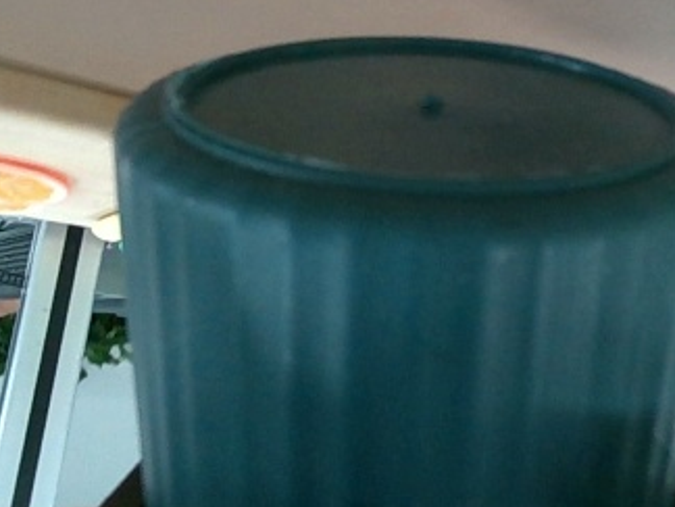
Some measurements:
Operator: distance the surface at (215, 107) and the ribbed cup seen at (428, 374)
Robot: 0.040 metres
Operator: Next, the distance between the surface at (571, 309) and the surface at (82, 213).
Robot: 0.395 metres
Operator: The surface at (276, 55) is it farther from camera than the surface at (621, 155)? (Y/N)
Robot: Y
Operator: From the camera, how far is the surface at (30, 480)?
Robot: 0.549 metres
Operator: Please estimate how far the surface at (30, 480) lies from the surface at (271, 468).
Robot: 0.508 metres
